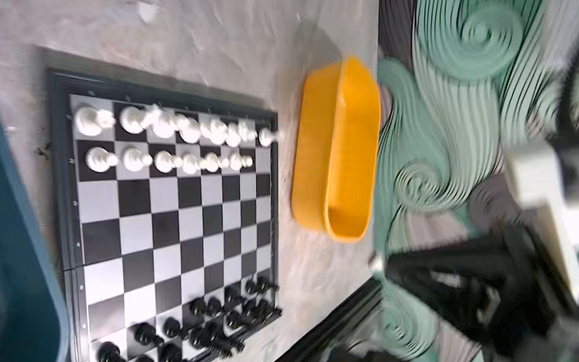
Where along the depth axis is the spot at (302,193), counting from the camera?
A) 0.458 m
B) 0.241 m
A
Report the point-to-point distance between the spot at (554,95) and the spot at (70,356).
A) 0.823 m
B) 0.419 m
A
Guess how far the spot at (404,237) is from the lens.
A) 0.812 m
B) 0.569 m
A
what is distance of the spot at (108,25) to the camera
A) 0.446 m
B) 0.256 m
B
Distance of the spot at (302,193) relative to the spot at (404,237)?
A) 1.503 m
B) 0.454 m
C) 0.677 m
D) 1.009 m
B
The spot at (452,223) vs the spot at (554,95): is the first one nearer the camera?
A) No
B) Yes
A
Where along the depth axis is the spot at (54,30), counting from the camera?
A) 0.224 m
B) 0.474 m
A
